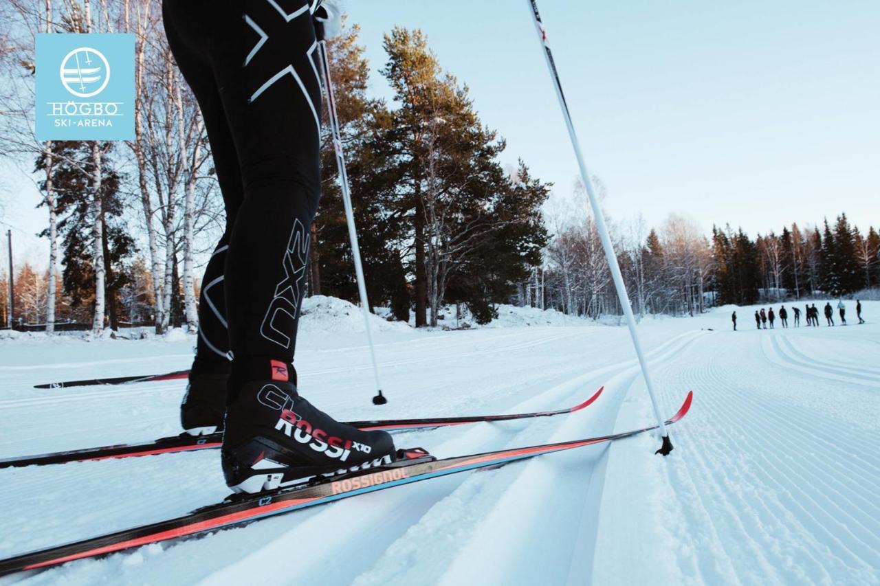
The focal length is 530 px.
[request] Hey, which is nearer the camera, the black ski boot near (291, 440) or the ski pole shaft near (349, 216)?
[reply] The black ski boot
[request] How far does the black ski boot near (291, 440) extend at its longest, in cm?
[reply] Approximately 23.2cm
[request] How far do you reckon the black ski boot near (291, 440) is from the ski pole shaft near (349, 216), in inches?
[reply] Approximately 28.3in
